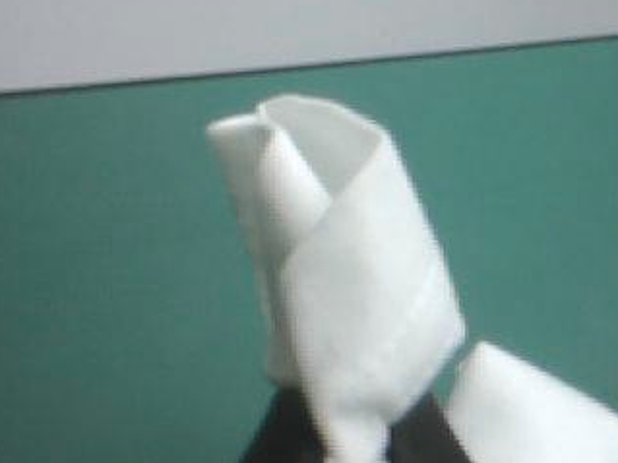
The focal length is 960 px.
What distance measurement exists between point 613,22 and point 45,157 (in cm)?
20.4

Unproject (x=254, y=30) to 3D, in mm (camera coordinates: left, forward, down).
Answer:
(17, 297, -63)

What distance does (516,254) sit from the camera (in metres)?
0.28

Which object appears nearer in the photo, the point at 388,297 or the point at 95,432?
the point at 388,297

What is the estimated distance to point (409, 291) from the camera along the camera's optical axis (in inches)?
4.10

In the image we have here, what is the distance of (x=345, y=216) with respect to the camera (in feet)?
0.34

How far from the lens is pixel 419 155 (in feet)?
0.95

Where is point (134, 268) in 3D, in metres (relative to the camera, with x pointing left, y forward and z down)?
(0.045, 0.250, 0.009)

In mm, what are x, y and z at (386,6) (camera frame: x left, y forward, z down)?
(-26, 316, -75)

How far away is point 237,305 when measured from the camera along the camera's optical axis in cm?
25.1

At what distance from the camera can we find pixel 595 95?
1.049ft

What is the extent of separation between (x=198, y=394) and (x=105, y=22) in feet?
0.39

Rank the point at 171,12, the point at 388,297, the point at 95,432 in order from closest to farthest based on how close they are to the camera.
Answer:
the point at 388,297 < the point at 95,432 < the point at 171,12

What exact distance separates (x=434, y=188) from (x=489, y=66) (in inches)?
2.19

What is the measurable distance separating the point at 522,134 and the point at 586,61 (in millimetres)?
45

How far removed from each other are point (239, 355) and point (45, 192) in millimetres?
67

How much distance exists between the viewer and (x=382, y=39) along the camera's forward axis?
308 millimetres

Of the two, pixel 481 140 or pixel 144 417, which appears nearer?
pixel 144 417

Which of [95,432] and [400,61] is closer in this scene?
[95,432]

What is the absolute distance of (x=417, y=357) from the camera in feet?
0.34

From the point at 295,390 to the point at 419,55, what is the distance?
215 millimetres

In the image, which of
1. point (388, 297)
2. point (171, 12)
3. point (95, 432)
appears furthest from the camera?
point (171, 12)

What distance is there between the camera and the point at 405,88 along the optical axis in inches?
11.87
